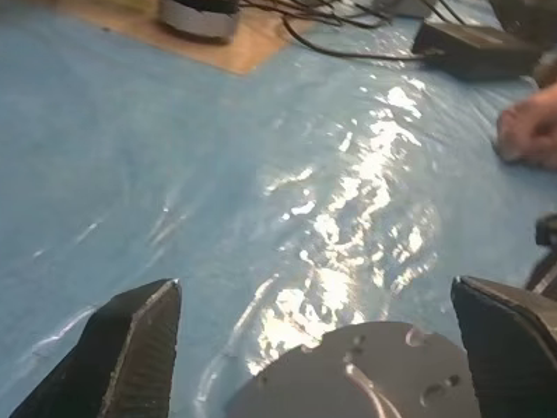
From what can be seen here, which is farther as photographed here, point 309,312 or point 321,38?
point 321,38

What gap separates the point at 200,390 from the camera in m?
0.211

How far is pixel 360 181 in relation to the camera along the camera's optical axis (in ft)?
1.342

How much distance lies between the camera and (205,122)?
0.429m

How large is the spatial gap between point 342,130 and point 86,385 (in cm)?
43.1

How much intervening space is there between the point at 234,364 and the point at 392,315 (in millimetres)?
96

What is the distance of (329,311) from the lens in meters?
0.274

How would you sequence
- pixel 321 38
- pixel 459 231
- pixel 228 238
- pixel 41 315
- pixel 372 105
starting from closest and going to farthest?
pixel 41 315, pixel 228 238, pixel 459 231, pixel 372 105, pixel 321 38

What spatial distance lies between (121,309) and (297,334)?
0.592ft

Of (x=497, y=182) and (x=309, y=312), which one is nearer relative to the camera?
(x=309, y=312)

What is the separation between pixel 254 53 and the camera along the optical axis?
60.4 cm

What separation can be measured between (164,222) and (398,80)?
1.396 feet

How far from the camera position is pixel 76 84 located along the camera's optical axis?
431mm

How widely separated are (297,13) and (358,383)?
70.8cm

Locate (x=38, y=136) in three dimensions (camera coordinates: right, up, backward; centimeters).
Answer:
(-15.4, 4.7, -35.2)

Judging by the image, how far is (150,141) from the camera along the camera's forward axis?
381 mm

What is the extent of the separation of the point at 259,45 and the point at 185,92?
19.4cm

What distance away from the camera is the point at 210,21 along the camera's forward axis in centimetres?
58.0

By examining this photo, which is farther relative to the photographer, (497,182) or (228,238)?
(497,182)

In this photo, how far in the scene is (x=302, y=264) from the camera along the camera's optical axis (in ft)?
0.992

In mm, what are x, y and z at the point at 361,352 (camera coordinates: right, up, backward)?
(26, -45, -169)

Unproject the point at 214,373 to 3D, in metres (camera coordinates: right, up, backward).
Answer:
(-0.025, -0.067, -0.220)

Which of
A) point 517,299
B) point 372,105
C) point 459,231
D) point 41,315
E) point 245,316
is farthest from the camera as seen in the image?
point 372,105
